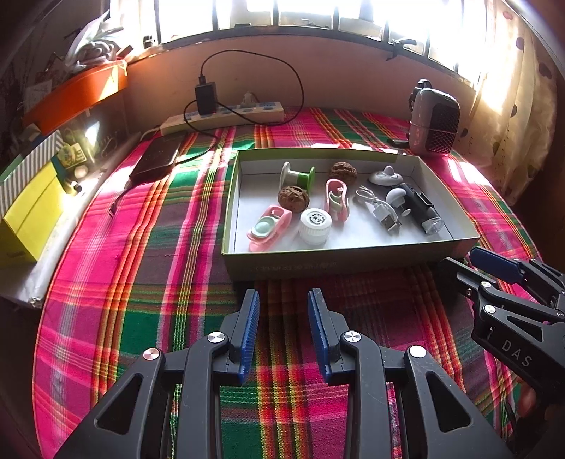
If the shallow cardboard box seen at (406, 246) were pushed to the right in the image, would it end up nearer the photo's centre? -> No.
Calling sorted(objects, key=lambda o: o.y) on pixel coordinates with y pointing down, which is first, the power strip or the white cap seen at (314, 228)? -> The power strip.
